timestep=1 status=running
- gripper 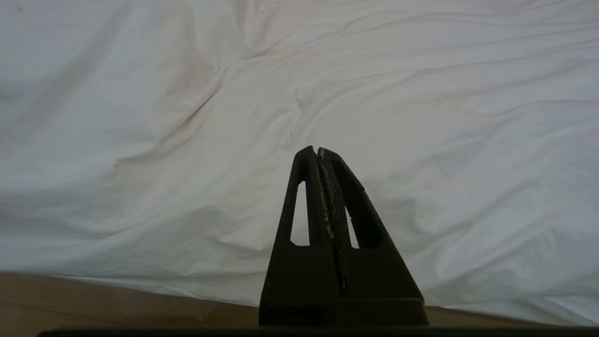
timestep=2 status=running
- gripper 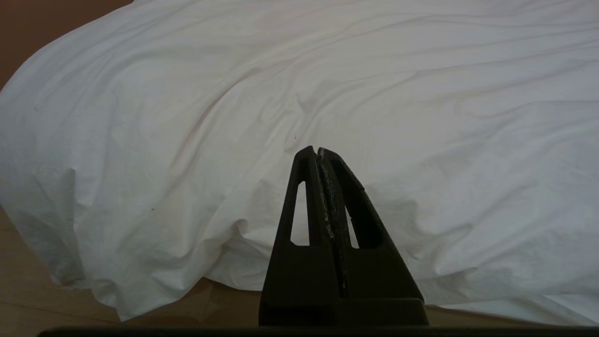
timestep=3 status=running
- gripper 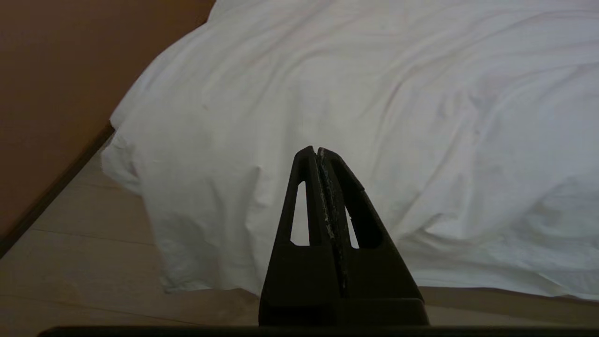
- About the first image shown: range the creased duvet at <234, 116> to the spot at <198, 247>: 153mm.
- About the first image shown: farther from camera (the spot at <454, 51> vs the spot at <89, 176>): The spot at <454, 51>.
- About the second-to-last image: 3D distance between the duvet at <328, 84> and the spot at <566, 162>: 270mm.
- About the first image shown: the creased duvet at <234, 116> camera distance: 348mm.
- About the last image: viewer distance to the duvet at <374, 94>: 359mm.
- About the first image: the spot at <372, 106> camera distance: 344mm.
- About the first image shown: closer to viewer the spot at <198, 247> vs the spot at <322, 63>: The spot at <198, 247>.
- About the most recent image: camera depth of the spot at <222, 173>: 360mm.
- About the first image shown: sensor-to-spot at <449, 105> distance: 342mm.
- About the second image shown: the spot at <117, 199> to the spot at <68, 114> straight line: 127mm.
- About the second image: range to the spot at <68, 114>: 358mm.
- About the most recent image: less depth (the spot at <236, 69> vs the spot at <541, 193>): The spot at <541, 193>.
